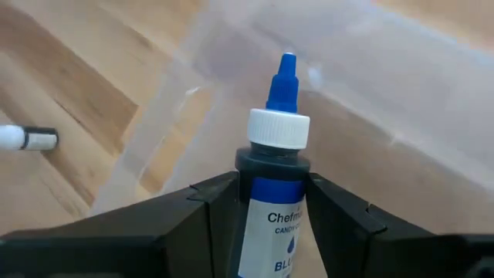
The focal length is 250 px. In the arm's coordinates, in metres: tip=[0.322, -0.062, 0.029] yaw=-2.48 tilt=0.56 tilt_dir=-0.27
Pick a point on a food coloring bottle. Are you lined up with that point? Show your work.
Food coloring bottle: pixel (275, 192)
Going straight down, the gripper lands at: (276, 182)
Error right in the picture ≈ 0.004 m
Error up in the picture ≈ -0.003 m
Picture right, in the arm's axes = (cos(yaw), sin(yaw)) = (cos(-2.48), sin(-2.48)) = (-0.789, -0.614)
Picture up, in the arm's axes = (-sin(yaw), cos(yaw)) = (0.614, -0.789)
Move = error right * picture right + error up * picture up = 0.004 * (-0.789, -0.614) + (-0.003) * (0.614, -0.789) = (-0.005, 0.000) m
Target = tip + move = (0.322, -0.062) + (-0.005, 0.000) = (0.317, -0.062) m
Distance to move = sqrt((-0.005)^2 + 0.000^2) = 0.005 m
Lined up (within 0.02 m)? 0.005 < 0.02, so yes
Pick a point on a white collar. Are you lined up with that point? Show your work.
White collar: pixel (279, 130)
Going straight down, the gripper lands at: (276, 182)
Error right in the picture ≈ 0.005 m
Error up in the picture ≈ 0.020 m
Picture right, in the arm's axes = (cos(yaw), sin(yaw)) = (cos(-2.48), sin(-2.48)) = (-0.789, -0.614)
Picture up, in the arm's axes = (-sin(yaw), cos(yaw)) = (0.614, -0.789)
Move = error right * picture right + error up * picture up = 0.005 * (-0.789, -0.614) + 0.020 * (0.614, -0.789) = (0.008, -0.019) m
Target = tip + move = (0.322, -0.062) + (0.008, -0.019) = (0.330, -0.081) m
Distance to move = sqrt(0.008^2 + (-0.019)^2) = 0.021 m
Lined up (within 0.02 m)? 0.021 >= 0.02, so no
